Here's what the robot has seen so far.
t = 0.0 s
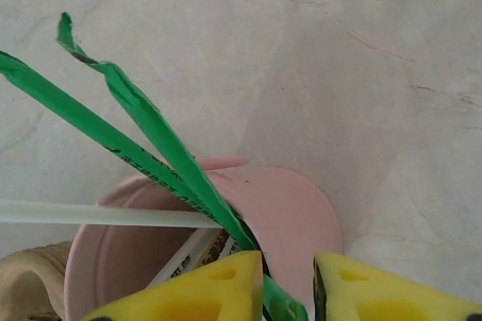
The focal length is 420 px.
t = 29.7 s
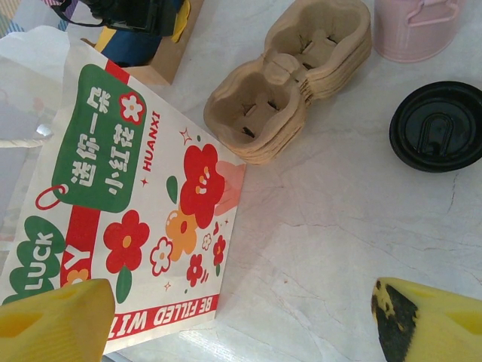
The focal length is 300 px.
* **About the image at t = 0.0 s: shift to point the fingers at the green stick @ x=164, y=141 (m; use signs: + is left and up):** (0.029, 0.024)
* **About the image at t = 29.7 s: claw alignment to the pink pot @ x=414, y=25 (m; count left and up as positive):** (-0.185, 0.084)
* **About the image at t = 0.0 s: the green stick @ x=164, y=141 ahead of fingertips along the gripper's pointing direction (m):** 0.018
